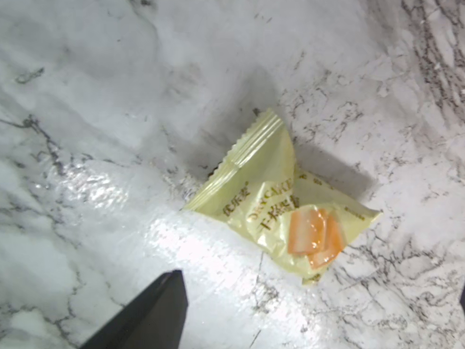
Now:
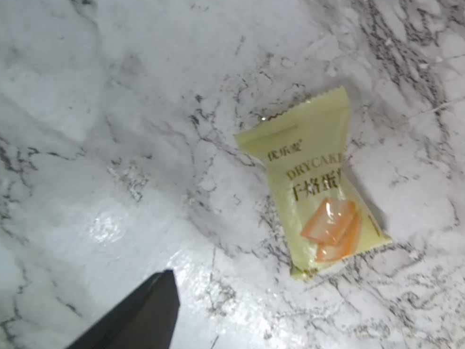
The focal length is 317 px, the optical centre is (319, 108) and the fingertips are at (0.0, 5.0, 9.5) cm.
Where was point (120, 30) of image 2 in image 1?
[180, 36]
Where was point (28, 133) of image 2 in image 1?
[81, 138]
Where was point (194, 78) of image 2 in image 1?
[253, 90]
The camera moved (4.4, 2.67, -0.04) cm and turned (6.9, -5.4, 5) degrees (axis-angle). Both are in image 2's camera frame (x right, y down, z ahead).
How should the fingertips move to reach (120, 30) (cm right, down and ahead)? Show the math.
Match in image 1: (180, 36)
Lens distortion: small
Without the rotation = (180, 36) rotated by (-6.9, 5.4, -5) degrees = (213, 87)
Parallax in x = 213 - 120 = 93 px
Pixels from centre = 213 - 319 = -106 px
Depth = (focal length * move right - pixels from centre * move ahead) / parallax = (317 * 4.4 - (-106) * (-0.04)) / 93 = (1394.8 - 4.24) / 93 = 1390.56 / 93 = 15.0 cm
Right of the camera ≈ -9.5 cm
Down from the camera ≈ -3.4 cm
Offset = (right, down, depth) - fingertips = (-9.5, -3.4, 15.0) - (0.0, 5.0, 9.5) = (-9.5, -8.4, 5.5) cm
If I closed now, would that point be between the fingertips? no
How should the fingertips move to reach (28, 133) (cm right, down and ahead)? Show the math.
Match in image 1: (81, 138)
Lens distortion: small
Without the rotation = (81, 138) rotated by (-6.9, 5.4, -5) degrees = (125, 193)
Parallax in x = 125 - 28 = 97 px
Pixels from centre = 125 - 319 = -194 px
Depth = (focal length * move right - pixels from centre * move ahead) / parallax = (317 * 4.4 - (-194) * (-0.04)) / 97 = (1394.8 - 7.76) / 97 = 1387.04 / 97 = 14.3 cm
Right of the camera = (x - centre x) * depth / focal length = (28 - 319) * 14.3 / 317 = -13.1 cm
Down from the camera = (y - centre y) * depth / focal length = (133 - 108) * 14.3 / 317 = 1.1 cm
Offset = (right, down, depth) - fingertips = (-13.1, 1.1, 14.3) - (0.0, 5.0, 9.5) = (-13.1, -3.9, 4.8) cm
If I closed now, would that point be between the fingertips? no
